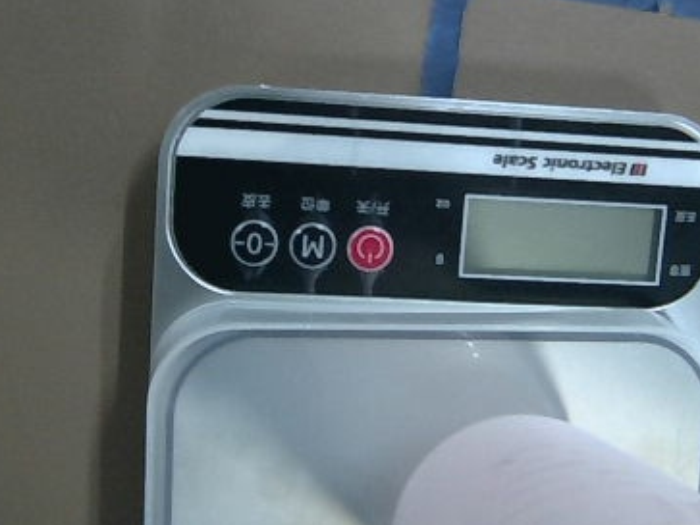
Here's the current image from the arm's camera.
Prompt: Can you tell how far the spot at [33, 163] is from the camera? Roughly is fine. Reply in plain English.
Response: The depth of the spot at [33, 163] is 0.23 m.

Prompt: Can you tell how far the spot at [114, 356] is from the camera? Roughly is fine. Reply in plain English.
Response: The depth of the spot at [114, 356] is 0.24 m.

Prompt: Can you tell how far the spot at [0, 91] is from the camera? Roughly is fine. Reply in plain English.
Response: The depth of the spot at [0, 91] is 0.23 m.

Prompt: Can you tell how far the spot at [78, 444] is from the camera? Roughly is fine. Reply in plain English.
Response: The depth of the spot at [78, 444] is 0.25 m.

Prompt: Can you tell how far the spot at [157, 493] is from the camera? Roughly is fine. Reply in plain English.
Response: The depth of the spot at [157, 493] is 0.22 m.

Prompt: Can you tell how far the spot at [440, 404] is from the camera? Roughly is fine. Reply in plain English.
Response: The depth of the spot at [440, 404] is 0.22 m.

